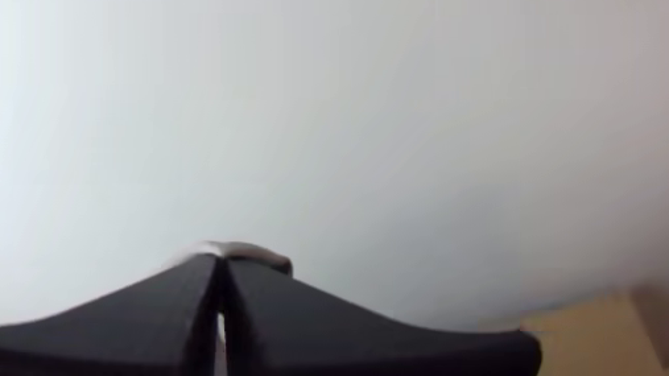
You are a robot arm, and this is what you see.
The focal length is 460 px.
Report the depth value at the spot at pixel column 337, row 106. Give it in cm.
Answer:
Somewhere near 59.9 cm.
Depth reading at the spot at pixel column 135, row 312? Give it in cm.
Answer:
The camera is 5.9 cm from the spot at pixel column 135, row 312.
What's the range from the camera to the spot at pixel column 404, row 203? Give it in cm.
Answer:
Approximately 65.6 cm.
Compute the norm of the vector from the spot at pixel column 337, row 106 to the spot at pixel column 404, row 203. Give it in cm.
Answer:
Approximately 17.3 cm.
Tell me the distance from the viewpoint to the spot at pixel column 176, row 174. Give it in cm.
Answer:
I'd estimate 66.7 cm.
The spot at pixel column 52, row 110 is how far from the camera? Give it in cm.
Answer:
It's about 63.8 cm away.
